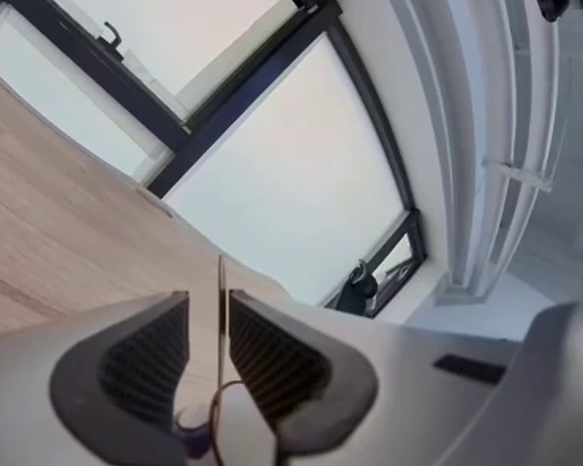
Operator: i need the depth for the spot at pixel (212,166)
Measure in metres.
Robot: Estimated at 0.918 m.
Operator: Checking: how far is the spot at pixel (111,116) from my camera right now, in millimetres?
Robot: Maybe 575 mm.
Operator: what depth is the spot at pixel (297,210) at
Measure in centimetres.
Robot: Roughly 131.8 cm.
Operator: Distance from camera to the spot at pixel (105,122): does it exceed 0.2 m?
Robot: yes
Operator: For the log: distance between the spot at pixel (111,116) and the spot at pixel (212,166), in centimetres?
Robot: ~45.2 cm
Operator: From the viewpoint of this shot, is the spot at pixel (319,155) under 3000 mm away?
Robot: yes
